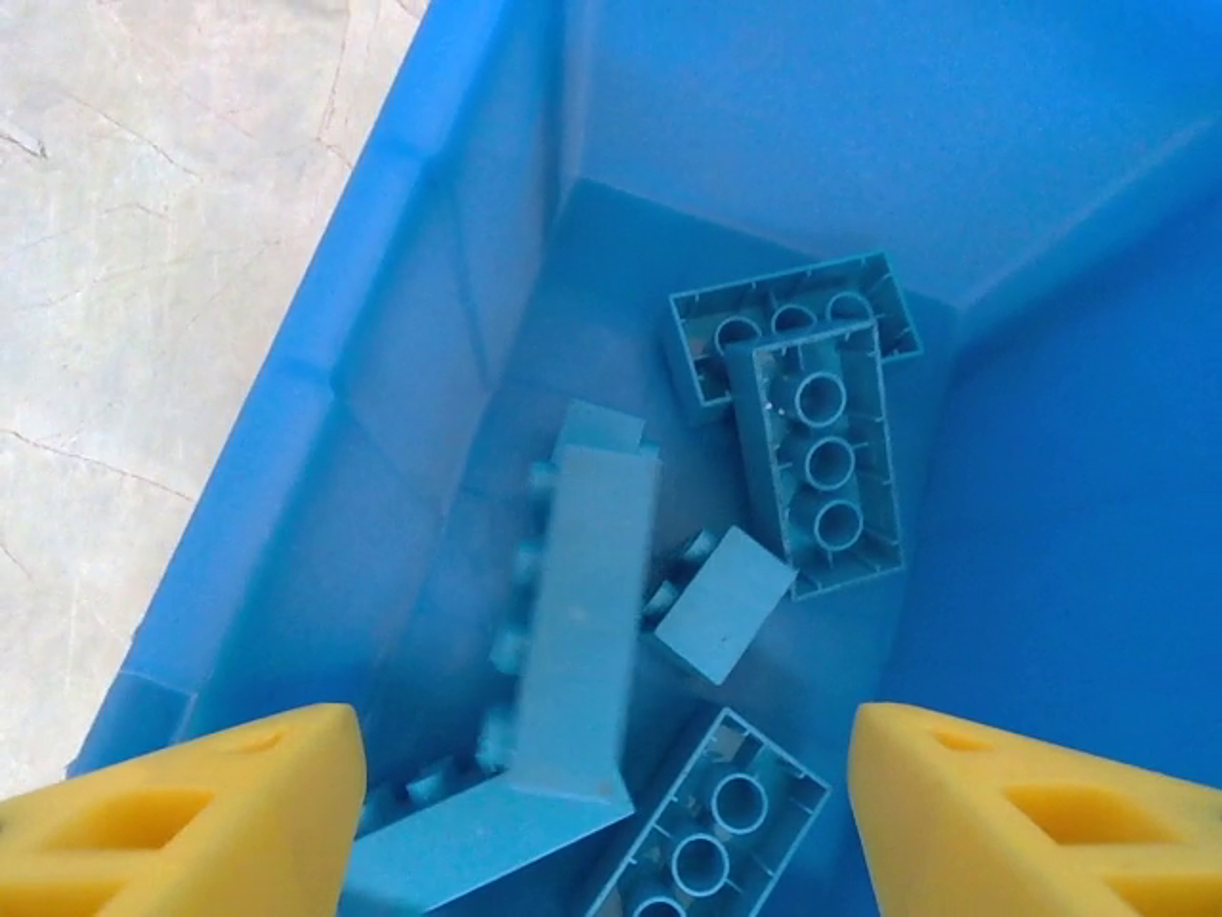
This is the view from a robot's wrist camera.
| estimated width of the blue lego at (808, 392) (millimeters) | 35 |
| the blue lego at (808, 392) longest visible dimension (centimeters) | 6 |
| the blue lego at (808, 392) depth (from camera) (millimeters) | 183 |
